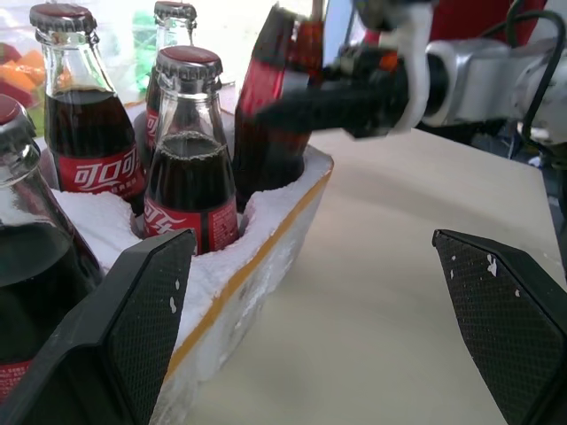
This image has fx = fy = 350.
In this image, the depth of the point at 125,277 is roughly 68 mm.
In this image, the depth of the point at 306,197 is roughly 245 mm.
In this image, the depth of the point at 19,104 is roughly 102 mm.
In this image, the depth of the point at 159,19 is roughly 236 mm.
